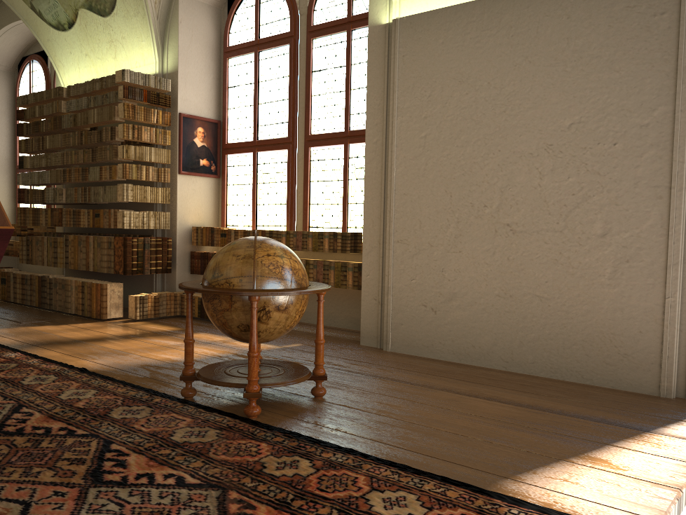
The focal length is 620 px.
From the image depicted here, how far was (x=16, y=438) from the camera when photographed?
4.09 m

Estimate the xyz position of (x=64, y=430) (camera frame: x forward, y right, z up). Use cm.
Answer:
(429, -193, -120)

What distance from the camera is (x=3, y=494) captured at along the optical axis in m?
3.25

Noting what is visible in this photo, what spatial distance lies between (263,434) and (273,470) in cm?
65

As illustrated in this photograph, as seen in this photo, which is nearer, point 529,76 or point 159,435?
point 159,435

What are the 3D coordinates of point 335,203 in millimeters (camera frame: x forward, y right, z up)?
(9316, -115, 807)

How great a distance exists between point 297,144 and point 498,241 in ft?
13.9

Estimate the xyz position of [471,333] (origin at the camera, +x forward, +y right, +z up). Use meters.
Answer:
(6.88, 1.42, -0.84)

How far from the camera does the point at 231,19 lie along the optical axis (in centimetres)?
1065

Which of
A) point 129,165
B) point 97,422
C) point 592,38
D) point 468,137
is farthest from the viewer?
point 129,165

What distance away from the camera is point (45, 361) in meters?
6.46

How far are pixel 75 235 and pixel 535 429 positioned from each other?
30.6ft

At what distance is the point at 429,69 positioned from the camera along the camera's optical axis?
716 cm

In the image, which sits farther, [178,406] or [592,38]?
[592,38]

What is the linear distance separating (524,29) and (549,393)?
3676 mm

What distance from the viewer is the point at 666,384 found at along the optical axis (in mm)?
5662

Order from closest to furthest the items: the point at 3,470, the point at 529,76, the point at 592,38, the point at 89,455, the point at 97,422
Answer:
1. the point at 3,470
2. the point at 89,455
3. the point at 97,422
4. the point at 592,38
5. the point at 529,76

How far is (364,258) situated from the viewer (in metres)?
7.89

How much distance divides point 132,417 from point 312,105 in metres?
6.17

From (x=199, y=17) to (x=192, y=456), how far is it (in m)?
8.57

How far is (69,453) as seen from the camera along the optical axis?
151 inches

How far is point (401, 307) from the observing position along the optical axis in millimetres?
7447

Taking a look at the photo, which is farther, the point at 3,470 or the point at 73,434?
the point at 73,434
